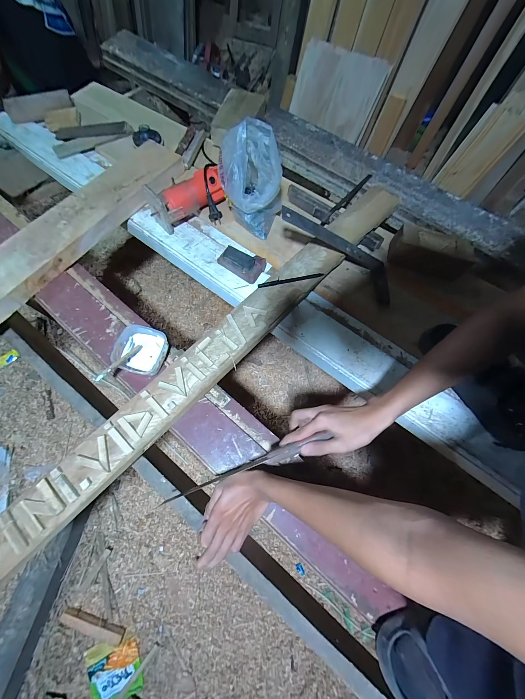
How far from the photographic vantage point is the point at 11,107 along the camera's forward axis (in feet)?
2.62

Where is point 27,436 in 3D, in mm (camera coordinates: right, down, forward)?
(-984, 369, 973)

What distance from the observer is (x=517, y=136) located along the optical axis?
1.28 metres

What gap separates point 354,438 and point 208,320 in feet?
2.52

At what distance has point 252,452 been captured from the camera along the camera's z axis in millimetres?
458

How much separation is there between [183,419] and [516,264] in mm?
898

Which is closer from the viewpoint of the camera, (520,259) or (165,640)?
(520,259)

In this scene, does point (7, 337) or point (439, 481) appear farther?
point (439, 481)

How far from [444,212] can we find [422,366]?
597 millimetres

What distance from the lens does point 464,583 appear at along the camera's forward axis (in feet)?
0.53

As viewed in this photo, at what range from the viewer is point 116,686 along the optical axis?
2.343ft

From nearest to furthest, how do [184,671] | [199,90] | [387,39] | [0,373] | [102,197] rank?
[102,197]
[184,671]
[199,90]
[0,373]
[387,39]

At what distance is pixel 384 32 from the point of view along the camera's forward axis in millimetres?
1193

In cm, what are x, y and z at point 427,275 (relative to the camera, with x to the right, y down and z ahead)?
(40.2, -17.7, 64.9)

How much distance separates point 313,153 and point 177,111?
0.64m

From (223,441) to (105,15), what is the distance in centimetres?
282.4

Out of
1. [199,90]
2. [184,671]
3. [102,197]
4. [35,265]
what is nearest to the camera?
[35,265]

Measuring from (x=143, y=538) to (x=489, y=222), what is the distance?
4.830 feet

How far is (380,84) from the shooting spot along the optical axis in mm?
1231

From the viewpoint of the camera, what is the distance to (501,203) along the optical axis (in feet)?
4.83

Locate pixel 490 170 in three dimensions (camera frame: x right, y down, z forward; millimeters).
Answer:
(1124, -876, 1349)

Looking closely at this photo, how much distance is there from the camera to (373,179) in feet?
2.53

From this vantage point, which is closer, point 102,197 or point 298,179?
point 102,197
